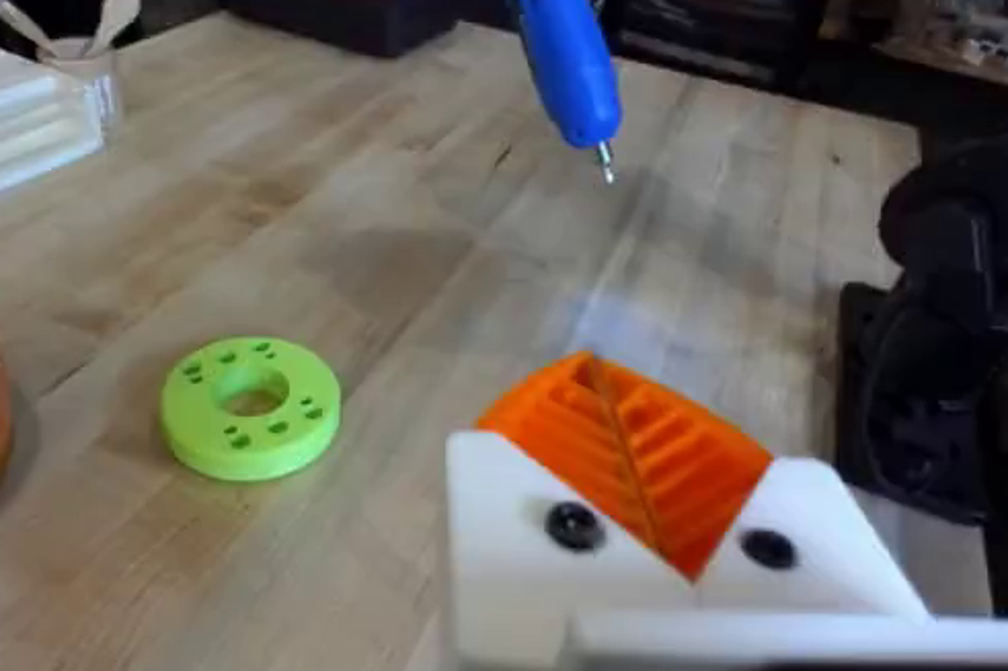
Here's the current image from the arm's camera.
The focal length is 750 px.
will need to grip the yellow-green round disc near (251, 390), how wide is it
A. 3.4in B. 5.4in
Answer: A. 3.4in
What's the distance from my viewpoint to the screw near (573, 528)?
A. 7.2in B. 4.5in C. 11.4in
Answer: B. 4.5in
